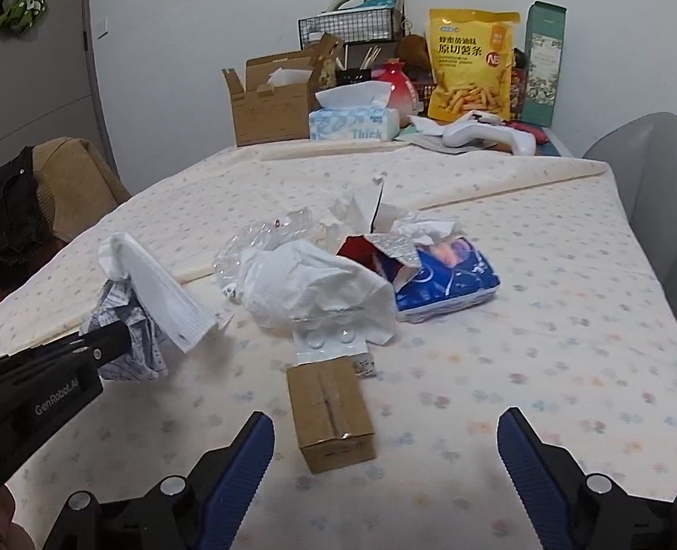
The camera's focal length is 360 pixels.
estimated depth of the spot at pixel (561, 68) - 72 centimetres.
camera range to the spot at pixel (149, 164) - 144 centimetres.
depth reading for the box at (330, 414) - 14 centimetres.
distance camera to the spot at pixel (417, 202) - 35 centimetres.
